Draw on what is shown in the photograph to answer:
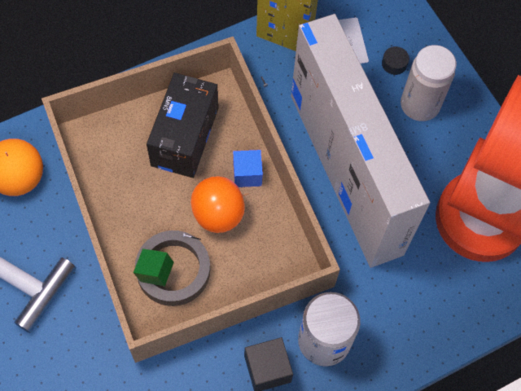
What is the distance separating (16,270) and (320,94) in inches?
19.29

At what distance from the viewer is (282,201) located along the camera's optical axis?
1.356 metres

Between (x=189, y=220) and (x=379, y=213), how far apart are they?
30.3 centimetres

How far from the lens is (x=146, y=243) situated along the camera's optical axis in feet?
4.261

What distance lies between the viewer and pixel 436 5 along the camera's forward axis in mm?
2340

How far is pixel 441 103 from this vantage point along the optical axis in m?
1.381

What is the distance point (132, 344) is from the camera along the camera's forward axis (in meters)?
1.191

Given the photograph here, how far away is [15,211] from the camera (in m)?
1.342

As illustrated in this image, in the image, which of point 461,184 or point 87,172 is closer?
point 461,184

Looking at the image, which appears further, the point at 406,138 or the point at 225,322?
the point at 406,138

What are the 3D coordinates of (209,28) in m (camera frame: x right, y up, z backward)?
(-0.128, 0.420, -2.295)

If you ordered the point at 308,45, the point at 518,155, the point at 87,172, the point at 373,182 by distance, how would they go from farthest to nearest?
the point at 87,172 > the point at 308,45 > the point at 373,182 > the point at 518,155

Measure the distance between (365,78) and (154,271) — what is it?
0.386 metres

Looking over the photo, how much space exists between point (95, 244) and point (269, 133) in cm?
29.9

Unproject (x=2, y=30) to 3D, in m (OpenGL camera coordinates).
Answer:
(-0.642, 0.411, -2.276)

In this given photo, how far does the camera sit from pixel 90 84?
1.345 metres

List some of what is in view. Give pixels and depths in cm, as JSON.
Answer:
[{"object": "box", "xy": [356, 142], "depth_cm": 118.1}]

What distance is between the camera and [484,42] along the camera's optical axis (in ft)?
7.540
